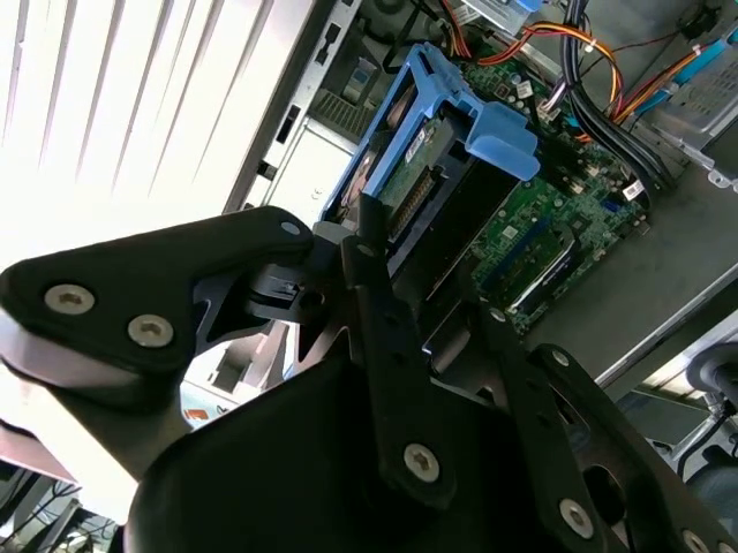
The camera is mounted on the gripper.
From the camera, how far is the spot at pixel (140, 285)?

Roughly 7.7 centimetres.

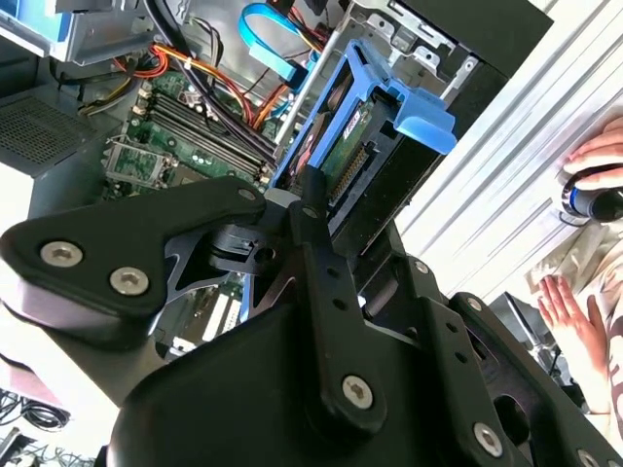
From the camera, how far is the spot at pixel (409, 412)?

Roughly 7.3 centimetres.

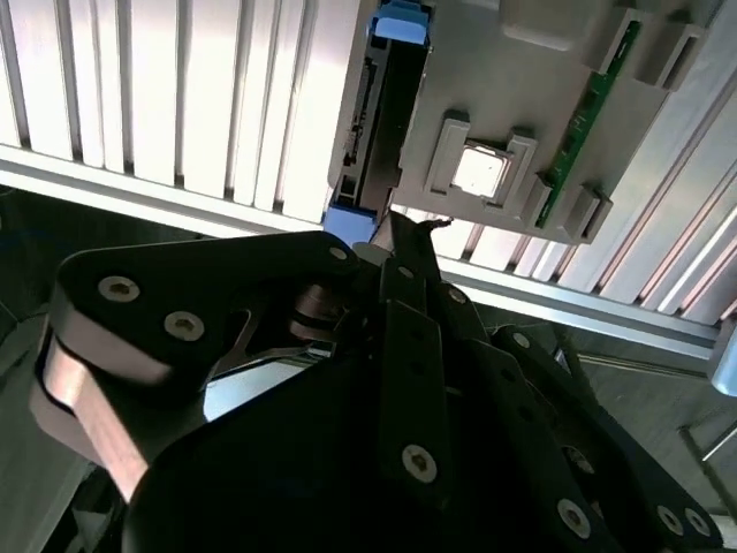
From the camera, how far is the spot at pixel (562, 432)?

Roughly 10.2 centimetres.

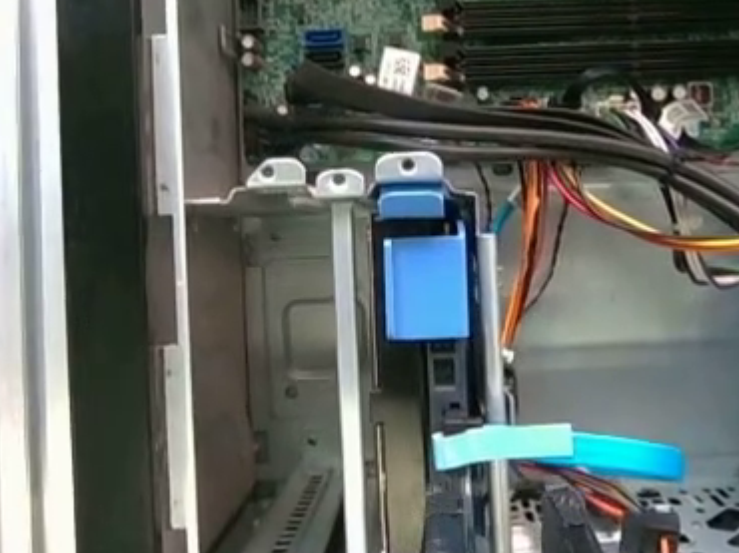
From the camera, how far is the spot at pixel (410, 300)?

Roughly 20.6 centimetres.

